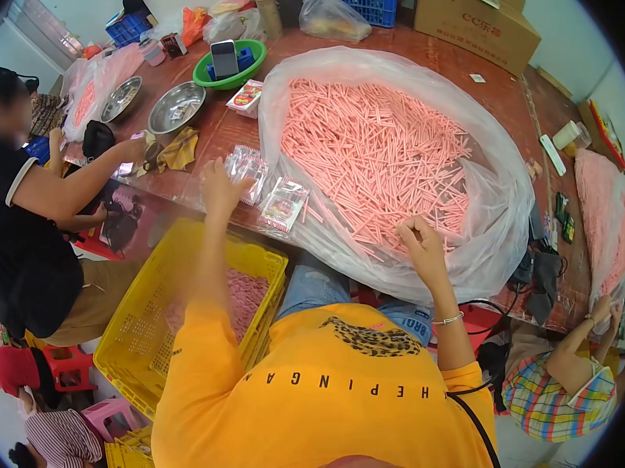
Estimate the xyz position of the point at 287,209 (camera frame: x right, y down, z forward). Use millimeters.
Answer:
(-53, -51, 495)

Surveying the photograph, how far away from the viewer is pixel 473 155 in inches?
19.05

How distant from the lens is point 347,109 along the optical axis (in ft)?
1.539

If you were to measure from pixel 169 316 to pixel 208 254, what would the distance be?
0.566 m

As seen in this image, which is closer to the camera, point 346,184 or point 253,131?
point 346,184

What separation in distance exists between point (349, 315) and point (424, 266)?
18.4 cm

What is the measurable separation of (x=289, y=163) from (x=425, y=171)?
12.05 inches

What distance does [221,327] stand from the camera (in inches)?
13.27

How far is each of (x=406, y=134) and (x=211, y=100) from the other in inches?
22.25

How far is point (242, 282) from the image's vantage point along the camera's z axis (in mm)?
805

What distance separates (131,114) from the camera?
63.0 cm

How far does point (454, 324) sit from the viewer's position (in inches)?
12.86

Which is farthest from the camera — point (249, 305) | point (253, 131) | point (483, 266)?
point (249, 305)

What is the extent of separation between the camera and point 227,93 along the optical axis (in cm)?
63.7

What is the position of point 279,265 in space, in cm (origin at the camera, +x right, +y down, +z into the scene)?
(-9.0, 8.6, 64.8)

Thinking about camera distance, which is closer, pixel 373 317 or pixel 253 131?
pixel 373 317

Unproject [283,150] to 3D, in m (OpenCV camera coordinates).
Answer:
(-0.062, -0.184, 0.505)

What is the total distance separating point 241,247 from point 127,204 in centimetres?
60.4

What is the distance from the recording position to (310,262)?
2.156ft

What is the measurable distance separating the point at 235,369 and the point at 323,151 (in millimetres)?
442

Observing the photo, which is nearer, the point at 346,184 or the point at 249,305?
the point at 346,184

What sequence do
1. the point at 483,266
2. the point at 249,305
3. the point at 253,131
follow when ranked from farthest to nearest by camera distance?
the point at 249,305 > the point at 253,131 > the point at 483,266

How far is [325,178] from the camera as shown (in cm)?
49.7
